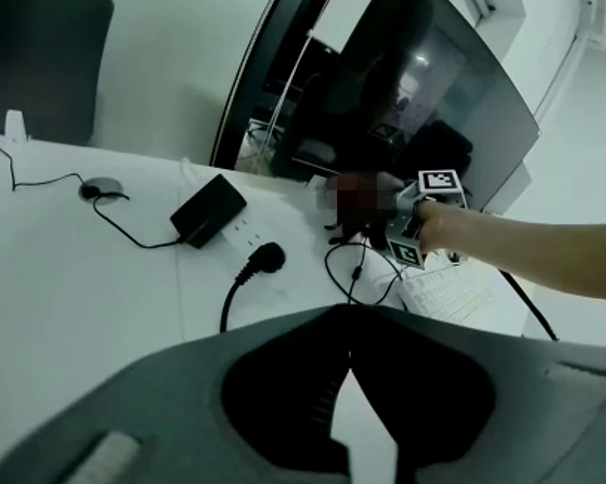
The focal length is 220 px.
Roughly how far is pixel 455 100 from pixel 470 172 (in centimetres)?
22.0

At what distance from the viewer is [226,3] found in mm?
336

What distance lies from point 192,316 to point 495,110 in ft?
2.078

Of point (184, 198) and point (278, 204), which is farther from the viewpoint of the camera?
point (278, 204)

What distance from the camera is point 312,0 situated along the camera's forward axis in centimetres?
41.2

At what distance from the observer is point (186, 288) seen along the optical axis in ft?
0.841

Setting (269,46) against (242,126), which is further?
(242,126)

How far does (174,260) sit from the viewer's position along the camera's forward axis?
273mm

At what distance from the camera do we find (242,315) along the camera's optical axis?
0.860ft

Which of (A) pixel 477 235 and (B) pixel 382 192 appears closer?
(A) pixel 477 235

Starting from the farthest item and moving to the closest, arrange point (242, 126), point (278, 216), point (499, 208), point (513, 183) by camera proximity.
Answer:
1. point (499, 208)
2. point (513, 183)
3. point (242, 126)
4. point (278, 216)

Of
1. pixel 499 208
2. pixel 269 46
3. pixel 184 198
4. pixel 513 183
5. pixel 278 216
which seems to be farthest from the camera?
pixel 499 208

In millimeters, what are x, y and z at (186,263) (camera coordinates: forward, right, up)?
(278, -145, -30)

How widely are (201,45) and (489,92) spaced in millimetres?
657

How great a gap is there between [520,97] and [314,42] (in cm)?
58.2

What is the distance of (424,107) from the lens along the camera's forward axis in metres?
0.304

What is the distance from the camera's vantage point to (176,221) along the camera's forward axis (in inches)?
10.86

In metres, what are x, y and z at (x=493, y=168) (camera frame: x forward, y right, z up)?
(0.437, 0.504, 0.180)

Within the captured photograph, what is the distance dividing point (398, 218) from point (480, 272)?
0.473 meters

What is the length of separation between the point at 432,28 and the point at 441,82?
94 mm

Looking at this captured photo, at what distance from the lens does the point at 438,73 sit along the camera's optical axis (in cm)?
25.6

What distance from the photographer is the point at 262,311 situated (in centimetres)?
27.6

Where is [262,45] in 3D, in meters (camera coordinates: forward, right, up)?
(0.484, -0.142, 0.535)
